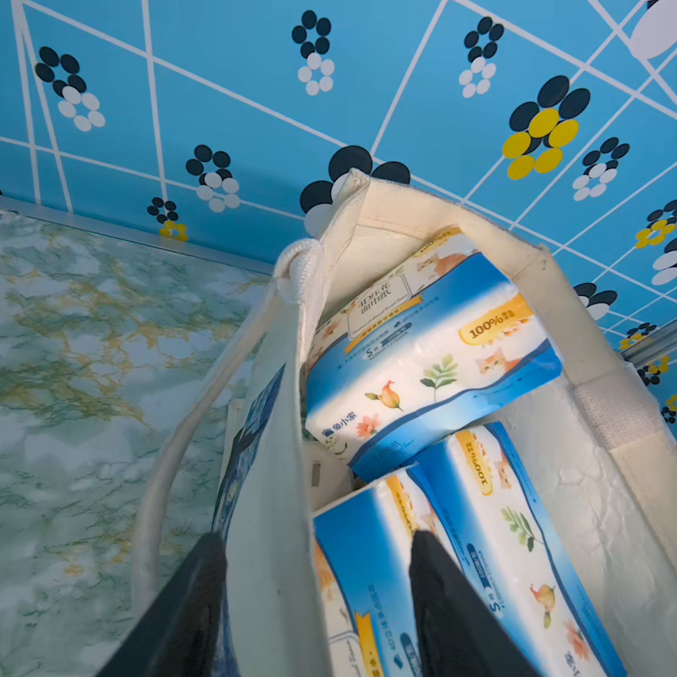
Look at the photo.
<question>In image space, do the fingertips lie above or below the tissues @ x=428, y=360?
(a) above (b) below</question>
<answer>(b)</answer>
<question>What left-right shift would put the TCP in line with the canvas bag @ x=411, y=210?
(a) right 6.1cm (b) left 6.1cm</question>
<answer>(a)</answer>
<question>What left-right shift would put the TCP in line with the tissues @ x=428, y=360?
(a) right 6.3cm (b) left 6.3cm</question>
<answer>(a)</answer>
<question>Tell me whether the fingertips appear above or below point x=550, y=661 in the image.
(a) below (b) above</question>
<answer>(b)</answer>
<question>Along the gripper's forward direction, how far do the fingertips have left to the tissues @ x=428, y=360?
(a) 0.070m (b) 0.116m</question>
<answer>(b)</answer>
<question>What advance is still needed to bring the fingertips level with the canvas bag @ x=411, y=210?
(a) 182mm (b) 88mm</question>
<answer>(a)</answer>
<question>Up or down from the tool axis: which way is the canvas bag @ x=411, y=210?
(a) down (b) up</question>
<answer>(b)</answer>
